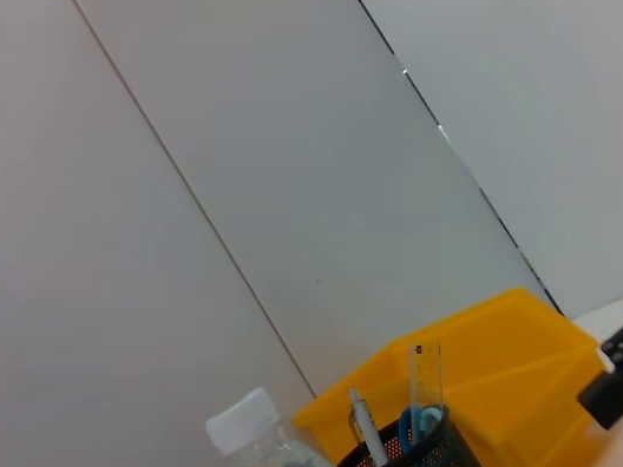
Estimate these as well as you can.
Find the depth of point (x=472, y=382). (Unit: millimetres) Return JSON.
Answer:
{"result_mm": 638}
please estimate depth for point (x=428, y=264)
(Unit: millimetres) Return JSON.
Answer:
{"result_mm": 832}
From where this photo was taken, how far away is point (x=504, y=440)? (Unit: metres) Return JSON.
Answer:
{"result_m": 0.464}
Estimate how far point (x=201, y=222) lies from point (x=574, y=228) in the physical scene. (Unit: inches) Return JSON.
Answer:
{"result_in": 19.0}
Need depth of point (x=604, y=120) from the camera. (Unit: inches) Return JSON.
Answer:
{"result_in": 32.7}
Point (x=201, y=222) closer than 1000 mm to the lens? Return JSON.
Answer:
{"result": true}
